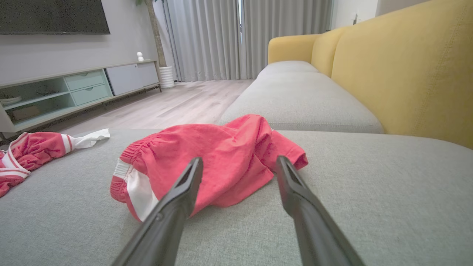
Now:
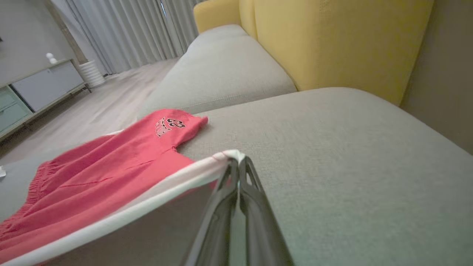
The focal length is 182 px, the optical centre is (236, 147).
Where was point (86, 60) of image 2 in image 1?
[165, 64]
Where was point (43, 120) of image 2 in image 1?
[117, 104]
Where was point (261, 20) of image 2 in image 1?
[343, 62]
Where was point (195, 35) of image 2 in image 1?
[262, 65]
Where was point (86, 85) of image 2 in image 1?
[159, 85]
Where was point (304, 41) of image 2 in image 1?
[409, 89]
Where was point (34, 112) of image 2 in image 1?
[114, 95]
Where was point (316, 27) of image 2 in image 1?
[429, 78]
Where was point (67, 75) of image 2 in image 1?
[147, 73]
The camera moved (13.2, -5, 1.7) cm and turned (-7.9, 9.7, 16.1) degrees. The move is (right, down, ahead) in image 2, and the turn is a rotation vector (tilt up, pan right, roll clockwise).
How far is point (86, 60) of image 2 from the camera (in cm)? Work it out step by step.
In image 1: (165, 64)
Lens distortion: too large to triangulate
Depth by eye ≈ 271.6 cm
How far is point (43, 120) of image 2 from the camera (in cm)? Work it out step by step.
In image 1: (117, 104)
Lens distortion: too large to triangulate
Depth by eye ≈ 203.7 cm
